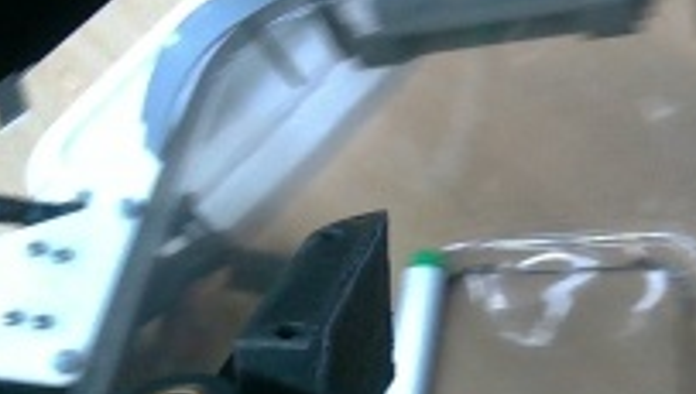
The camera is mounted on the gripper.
Q1. Give me the range from the camera to the spot at pixel [649, 70]. Give it in inches. Digits only.
A1. 12.5

Q2. which of the spot at pixel [694, 296] and the spot at pixel [111, 186] does the camera see from farther away
A2. spot at pixel [111, 186]

Q3. Estimate the camera's range to the spot at pixel [426, 238]. Give it in inches. Digits only.
A3. 12.8

Q4. Tell me the distance from the viewpoint to the spot at pixel [584, 292]. Give it in inches. Digits only.
A4. 10.9

Q5. Tell me the distance between the camera and the spot at pixel [471, 327]. Give it in inches. Digits only.
A5. 11.5

Q6. How far is the spot at pixel [245, 35] from where the picture was taken, in inches? Digits only.
A6. 9.4

Q7. How far is it from the spot at pixel [471, 327] over to the spot at pixel [111, 186], in inches? Digits only.
A7. 9.0

